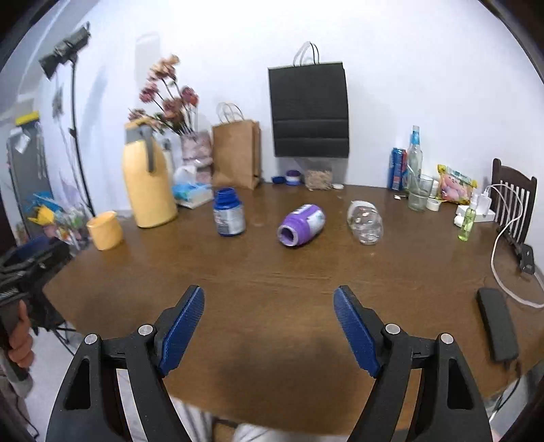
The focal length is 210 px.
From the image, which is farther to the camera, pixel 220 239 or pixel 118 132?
pixel 118 132

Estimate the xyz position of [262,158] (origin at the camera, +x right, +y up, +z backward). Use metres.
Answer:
(-0.025, 0.294, -0.808)

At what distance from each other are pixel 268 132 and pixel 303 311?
692mm

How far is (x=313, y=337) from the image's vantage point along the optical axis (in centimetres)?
23.1

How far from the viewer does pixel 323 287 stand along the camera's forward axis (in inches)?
12.10

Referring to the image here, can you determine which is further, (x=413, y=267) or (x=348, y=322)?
(x=413, y=267)

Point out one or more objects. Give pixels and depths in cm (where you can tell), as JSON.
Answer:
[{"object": "blue jar", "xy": [228, 213], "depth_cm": 43.3}, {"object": "white cable", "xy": [493, 265]}, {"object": "clear glass jar", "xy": [364, 223]}, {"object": "black bag", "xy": [308, 109], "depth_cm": 56.3}, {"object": "purple jar", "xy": [301, 224], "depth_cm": 38.2}, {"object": "brown wooden table", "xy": [272, 269], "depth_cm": 35.5}]

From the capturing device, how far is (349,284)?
30.6cm

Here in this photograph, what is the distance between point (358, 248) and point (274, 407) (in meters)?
0.33

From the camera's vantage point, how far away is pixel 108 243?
0.44 m

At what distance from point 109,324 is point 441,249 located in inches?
26.08

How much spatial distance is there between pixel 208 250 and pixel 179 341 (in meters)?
0.35

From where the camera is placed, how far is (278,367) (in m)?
0.20

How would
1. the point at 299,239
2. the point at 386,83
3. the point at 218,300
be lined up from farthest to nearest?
the point at 386,83
the point at 299,239
the point at 218,300

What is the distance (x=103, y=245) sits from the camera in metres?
0.43

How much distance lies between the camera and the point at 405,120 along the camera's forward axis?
1.909 ft

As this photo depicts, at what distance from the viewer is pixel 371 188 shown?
71.3 cm

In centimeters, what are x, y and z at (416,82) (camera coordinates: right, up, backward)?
(55.9, 56.1, -48.6)
